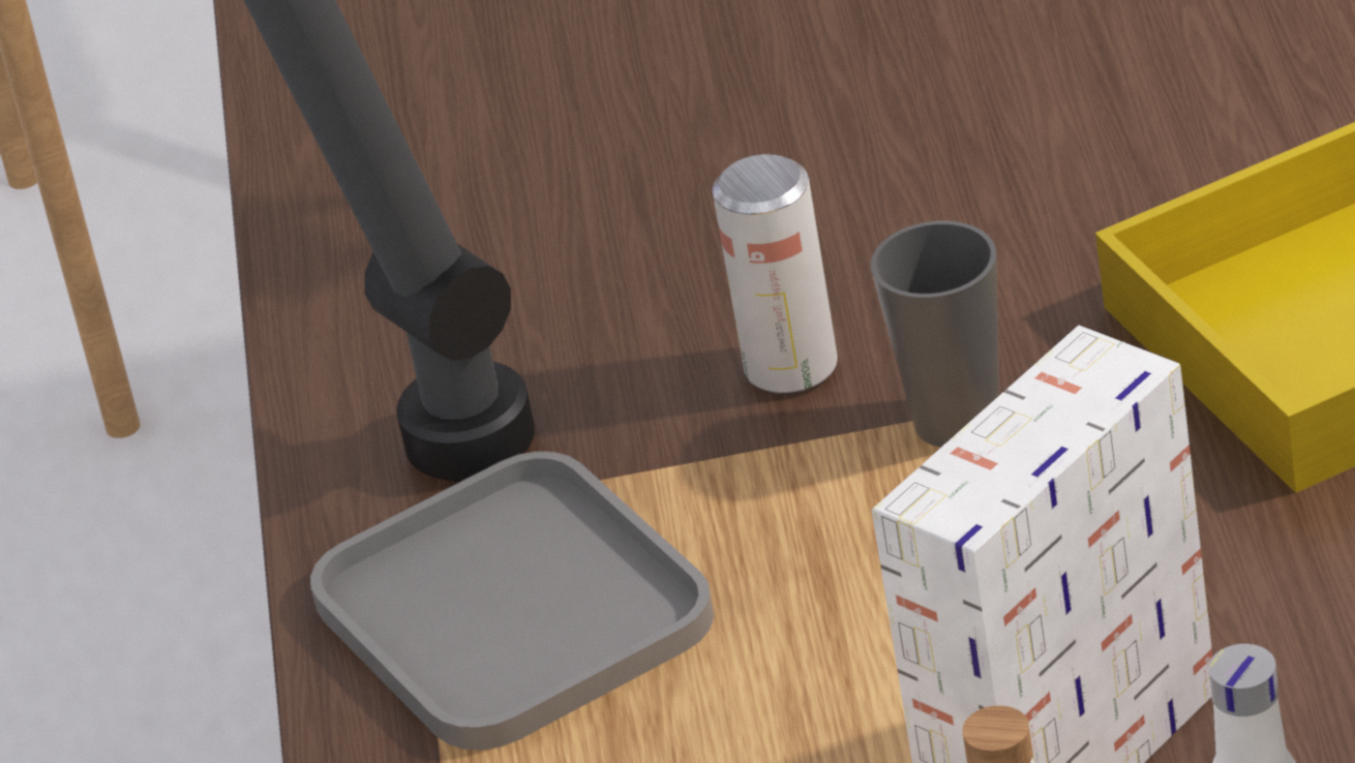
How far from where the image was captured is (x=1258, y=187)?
2.890 meters

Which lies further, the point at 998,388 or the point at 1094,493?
the point at 998,388

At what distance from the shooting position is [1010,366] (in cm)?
286.4

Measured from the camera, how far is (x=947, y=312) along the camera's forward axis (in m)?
2.745

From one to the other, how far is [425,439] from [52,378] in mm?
1333

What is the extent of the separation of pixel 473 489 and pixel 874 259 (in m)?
0.259

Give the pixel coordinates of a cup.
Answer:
(941, 321)

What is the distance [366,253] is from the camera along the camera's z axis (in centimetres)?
304.1

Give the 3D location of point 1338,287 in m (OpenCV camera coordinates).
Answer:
(0.371, -0.053, 2.872)

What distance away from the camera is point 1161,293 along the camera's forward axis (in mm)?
2809

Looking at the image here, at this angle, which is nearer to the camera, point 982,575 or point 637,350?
point 982,575

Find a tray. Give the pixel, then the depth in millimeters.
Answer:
[511, 599], 2762 millimeters

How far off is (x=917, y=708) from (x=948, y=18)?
2.438ft

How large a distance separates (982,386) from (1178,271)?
0.170 m

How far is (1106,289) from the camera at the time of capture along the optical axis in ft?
9.445

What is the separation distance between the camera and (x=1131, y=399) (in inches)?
97.51

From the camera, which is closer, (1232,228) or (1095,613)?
(1095,613)

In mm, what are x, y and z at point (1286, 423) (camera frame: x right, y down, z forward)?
(324, 22, 2715)

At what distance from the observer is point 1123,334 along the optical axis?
2872 mm
